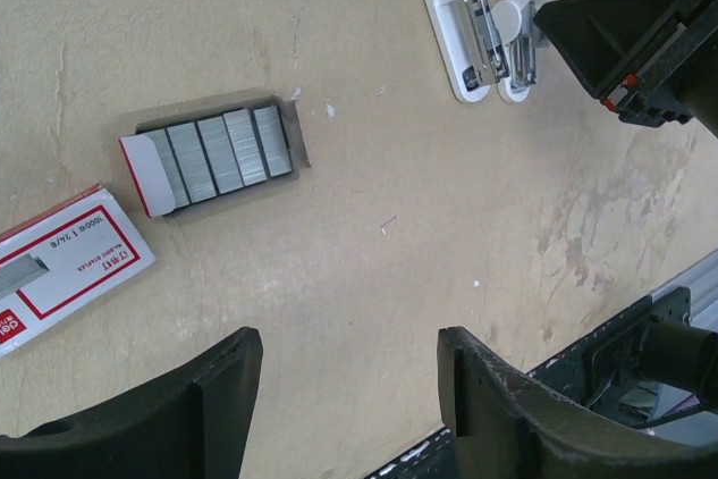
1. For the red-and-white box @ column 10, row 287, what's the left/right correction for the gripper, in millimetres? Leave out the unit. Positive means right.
-131
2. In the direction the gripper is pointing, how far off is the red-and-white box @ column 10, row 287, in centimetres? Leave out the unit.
3.2
